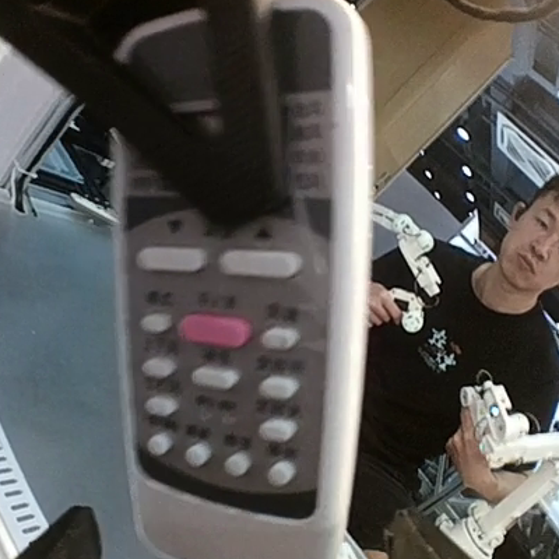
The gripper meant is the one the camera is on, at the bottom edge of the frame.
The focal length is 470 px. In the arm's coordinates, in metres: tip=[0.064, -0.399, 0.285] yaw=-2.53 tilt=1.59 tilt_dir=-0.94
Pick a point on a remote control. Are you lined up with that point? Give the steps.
Remote control: pixel (242, 323)
Spot straight below the gripper: (244, 535)
Gap right in the picture ≈ -0.031 m
Gap up in the picture ≈ 0.010 m
Picture right, in the arm's axes = (cos(yaw), sin(yaw)) = (cos(-2.53), sin(-2.53)) = (-0.819, -0.574)
Picture up, in the arm's axes = (-sin(yaw), cos(yaw)) = (0.574, -0.819)
Move = gap right × picture right + gap up × picture up = -0.031 × (-0.819, -0.574) + 0.010 × (0.574, -0.819) = (0.031, 0.010) m
Target = tip + move = (0.064, -0.399) + (0.031, 0.010) = (0.095, -0.389) m
Distance to move = √(0.031² + 0.010²) = 0.033 m
Lined up (within 0.02 m)? 0.033 ≥ 0.02, so no
